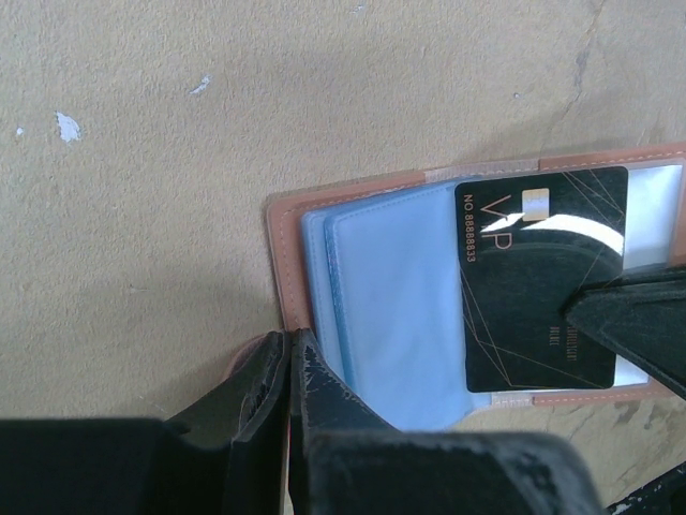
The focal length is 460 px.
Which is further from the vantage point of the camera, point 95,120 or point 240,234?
point 240,234

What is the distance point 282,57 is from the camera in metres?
0.14

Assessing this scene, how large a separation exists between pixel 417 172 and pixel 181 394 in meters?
0.11

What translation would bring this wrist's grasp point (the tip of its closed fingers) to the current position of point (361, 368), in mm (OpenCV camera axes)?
(23, 12, 11)

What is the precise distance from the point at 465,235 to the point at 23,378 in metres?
0.14

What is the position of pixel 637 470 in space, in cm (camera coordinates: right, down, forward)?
(16.7, 12.1, 26.9)

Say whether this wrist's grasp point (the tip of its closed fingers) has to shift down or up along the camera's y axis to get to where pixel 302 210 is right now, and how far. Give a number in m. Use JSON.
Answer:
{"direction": "up", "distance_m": 0.041}

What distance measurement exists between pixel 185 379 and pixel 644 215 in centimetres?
16.2

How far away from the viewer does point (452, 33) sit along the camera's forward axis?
160 millimetres

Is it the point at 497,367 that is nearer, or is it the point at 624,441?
the point at 497,367

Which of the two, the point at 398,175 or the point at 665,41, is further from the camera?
the point at 665,41

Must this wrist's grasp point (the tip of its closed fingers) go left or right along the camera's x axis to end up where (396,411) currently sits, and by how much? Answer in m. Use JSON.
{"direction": "right", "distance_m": 0.036}

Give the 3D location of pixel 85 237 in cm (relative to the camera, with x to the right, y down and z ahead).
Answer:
(-7.0, -0.5, 12.0)

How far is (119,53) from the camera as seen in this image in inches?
4.57

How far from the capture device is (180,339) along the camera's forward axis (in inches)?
5.40

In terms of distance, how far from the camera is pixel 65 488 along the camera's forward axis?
0.03 meters

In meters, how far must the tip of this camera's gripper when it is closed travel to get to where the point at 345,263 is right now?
0.03

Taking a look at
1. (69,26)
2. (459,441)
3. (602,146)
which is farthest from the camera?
(602,146)

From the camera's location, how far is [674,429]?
27.8 centimetres

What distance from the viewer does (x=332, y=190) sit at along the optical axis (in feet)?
0.49

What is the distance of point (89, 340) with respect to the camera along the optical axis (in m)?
0.12

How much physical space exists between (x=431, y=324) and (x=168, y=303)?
3.59 inches

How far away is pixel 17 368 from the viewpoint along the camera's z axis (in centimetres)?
11.8

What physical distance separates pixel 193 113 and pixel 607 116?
0.17 m

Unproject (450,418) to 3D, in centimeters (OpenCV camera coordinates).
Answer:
(4.2, 6.3, 18.2)

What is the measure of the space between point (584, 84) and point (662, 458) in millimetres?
227

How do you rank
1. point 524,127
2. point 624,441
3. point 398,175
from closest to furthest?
point 398,175 → point 524,127 → point 624,441
